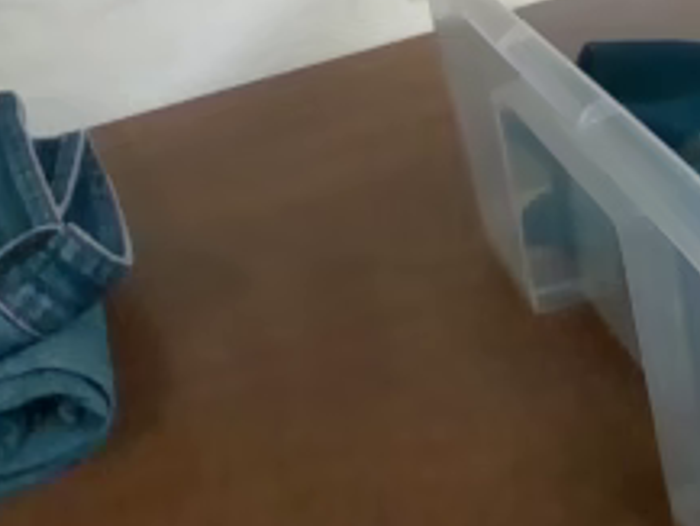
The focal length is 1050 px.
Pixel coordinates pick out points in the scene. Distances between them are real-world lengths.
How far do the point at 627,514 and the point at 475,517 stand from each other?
43 millimetres

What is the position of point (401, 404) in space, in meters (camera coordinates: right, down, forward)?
(0.017, 0.049, 0.370)

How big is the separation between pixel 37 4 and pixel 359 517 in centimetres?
37.4

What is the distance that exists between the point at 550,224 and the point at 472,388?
0.209 ft

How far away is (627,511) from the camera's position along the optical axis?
315 millimetres

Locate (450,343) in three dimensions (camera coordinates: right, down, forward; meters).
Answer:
(0.036, 0.029, 0.392)

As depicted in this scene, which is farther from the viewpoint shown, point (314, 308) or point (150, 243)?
point (150, 243)

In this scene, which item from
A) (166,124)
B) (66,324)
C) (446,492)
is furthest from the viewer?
(166,124)

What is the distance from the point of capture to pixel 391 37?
25.02 inches

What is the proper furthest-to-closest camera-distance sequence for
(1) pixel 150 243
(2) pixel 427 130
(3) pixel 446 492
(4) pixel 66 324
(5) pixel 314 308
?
1. (2) pixel 427 130
2. (1) pixel 150 243
3. (5) pixel 314 308
4. (4) pixel 66 324
5. (3) pixel 446 492

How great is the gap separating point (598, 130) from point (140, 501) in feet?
0.677

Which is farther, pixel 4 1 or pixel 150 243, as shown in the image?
pixel 4 1

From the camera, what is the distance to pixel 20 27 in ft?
1.890

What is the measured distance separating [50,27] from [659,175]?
1.479 feet

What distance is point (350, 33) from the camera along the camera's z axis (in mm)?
627

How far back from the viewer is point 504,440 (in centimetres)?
34.7

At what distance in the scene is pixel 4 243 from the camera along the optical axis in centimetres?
38.8

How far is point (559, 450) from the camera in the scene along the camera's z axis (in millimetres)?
340

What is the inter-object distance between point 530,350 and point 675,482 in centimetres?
9.2

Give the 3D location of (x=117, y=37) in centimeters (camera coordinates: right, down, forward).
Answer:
(-13.5, -13.1, 59.3)

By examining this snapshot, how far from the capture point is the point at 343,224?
0.474m

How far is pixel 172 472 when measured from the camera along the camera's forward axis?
1.187 ft

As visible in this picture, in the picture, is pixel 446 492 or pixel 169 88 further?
pixel 169 88
